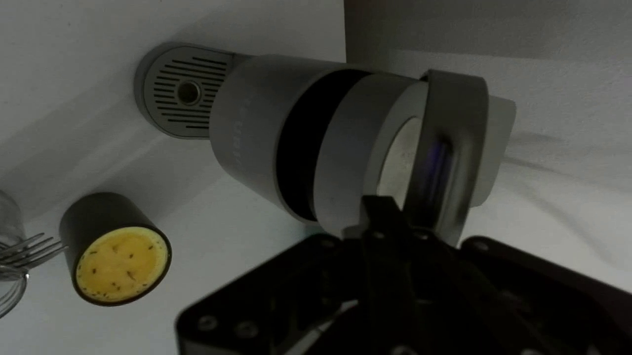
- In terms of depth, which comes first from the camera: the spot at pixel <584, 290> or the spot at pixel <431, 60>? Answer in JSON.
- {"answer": "spot at pixel <584, 290>"}
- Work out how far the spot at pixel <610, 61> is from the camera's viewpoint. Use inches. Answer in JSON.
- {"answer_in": 19.7}
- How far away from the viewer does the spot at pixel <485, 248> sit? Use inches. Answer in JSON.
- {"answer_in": 4.7}
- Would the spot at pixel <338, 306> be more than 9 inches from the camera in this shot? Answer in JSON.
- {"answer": false}
